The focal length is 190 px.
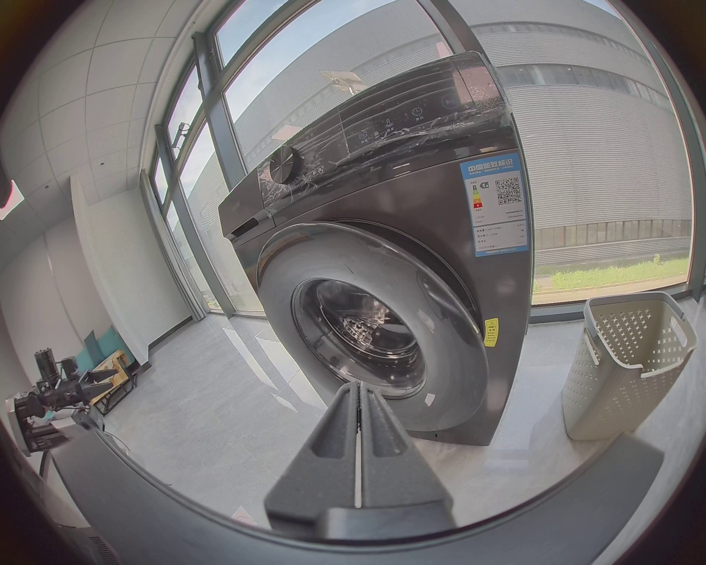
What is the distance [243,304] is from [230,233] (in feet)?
6.62

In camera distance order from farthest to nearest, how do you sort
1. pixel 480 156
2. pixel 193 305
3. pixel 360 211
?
pixel 193 305, pixel 360 211, pixel 480 156

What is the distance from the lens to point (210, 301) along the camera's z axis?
2.67 meters

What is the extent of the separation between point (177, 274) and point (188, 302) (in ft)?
1.70

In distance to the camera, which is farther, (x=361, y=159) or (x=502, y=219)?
(x=361, y=159)

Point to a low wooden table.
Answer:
(114, 363)

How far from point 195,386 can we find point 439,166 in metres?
1.84

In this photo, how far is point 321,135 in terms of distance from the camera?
0.707 feet

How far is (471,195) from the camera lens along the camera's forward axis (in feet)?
0.58

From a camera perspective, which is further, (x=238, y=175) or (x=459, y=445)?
(x=238, y=175)

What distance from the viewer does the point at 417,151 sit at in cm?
17.6

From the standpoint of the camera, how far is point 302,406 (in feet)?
2.50

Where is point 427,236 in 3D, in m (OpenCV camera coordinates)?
(0.090, -0.056, 0.222)

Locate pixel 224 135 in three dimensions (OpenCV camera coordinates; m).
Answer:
(-0.916, -1.043, 0.981)

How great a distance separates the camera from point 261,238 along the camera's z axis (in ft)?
1.19

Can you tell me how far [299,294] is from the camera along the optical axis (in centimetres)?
38.6

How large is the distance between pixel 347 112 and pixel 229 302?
2.73 meters

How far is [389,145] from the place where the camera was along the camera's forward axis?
18.1cm
